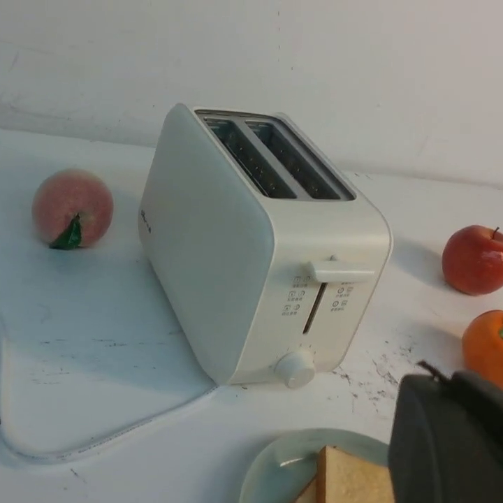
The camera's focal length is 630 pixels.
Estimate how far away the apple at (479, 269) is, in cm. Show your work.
Real span ~ 7.8 cm
Edge pixels: (479, 226), (479, 294)
Span in the image = 294 - 226 = 68 px
Distance from the camera = focal length * real span / span in the image = 630 * 7.8 / 68 = 72.3 cm
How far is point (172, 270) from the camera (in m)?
0.55
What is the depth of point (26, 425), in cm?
44.0
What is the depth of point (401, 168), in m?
0.99
